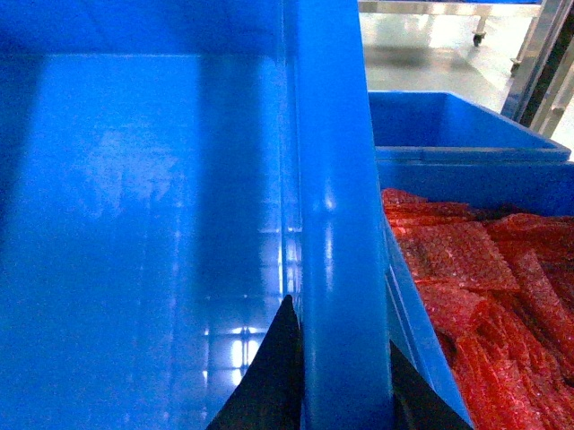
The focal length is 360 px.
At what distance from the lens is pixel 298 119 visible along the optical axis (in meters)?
0.08

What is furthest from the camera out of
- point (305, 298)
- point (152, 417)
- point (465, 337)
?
point (465, 337)

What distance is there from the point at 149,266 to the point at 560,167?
1.829ft

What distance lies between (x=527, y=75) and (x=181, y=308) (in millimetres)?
862

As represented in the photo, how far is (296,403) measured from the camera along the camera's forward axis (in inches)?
2.73

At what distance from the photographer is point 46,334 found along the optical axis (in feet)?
0.71

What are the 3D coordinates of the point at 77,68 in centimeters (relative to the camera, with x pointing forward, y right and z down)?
(27.7, -16.8, -12.0)

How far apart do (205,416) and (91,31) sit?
27.8 centimetres

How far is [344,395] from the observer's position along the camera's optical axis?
0.07 m

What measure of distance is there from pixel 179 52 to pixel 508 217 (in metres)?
0.48

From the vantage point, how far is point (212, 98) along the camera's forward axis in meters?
0.27

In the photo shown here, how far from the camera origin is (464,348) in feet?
1.10

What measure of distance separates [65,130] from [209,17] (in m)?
0.13

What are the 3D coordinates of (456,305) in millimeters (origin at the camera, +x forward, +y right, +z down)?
(371, 169, 86)

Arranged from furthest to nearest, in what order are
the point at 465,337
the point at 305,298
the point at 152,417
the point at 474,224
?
the point at 474,224
the point at 465,337
the point at 152,417
the point at 305,298

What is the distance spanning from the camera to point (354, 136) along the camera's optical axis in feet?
0.26

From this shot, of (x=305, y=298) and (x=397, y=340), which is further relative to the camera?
(x=397, y=340)

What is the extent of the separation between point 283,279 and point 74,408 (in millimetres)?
137

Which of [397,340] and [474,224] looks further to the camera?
[474,224]

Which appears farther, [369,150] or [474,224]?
[474,224]

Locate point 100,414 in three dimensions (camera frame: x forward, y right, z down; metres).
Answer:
(0.195, -0.106, 0.105)

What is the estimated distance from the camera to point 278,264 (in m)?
0.23

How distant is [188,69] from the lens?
10.92 inches
